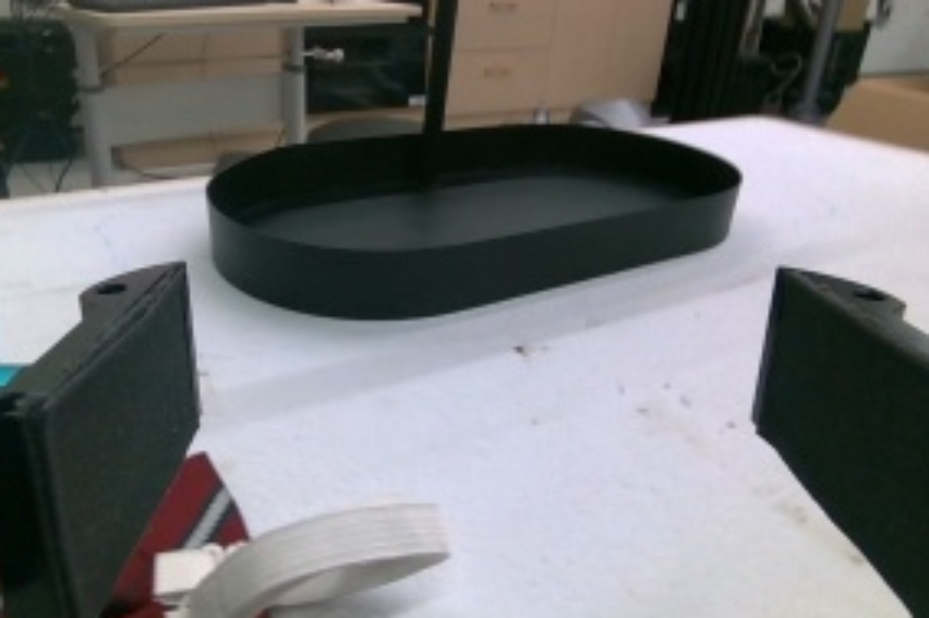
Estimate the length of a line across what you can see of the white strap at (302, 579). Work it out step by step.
Real size ≈ 6.0 cm
Edge pixels: (166, 614), (445, 544)
Size in pixels = sqrt((445 - 166)^2 + (614 - 544)^2) = 288 px
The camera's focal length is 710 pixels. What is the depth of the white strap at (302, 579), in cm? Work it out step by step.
Distance from the camera = focal length * real size / size in pixels = 710 * 6.0 / 288 = 14.8 cm
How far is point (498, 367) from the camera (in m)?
0.26
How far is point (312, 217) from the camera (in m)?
0.38
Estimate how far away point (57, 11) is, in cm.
140.8
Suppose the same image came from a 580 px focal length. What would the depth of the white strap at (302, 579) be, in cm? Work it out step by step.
Distance from the camera = focal length * real size / size in pixels = 580 * 6.0 / 288 = 12.1 cm
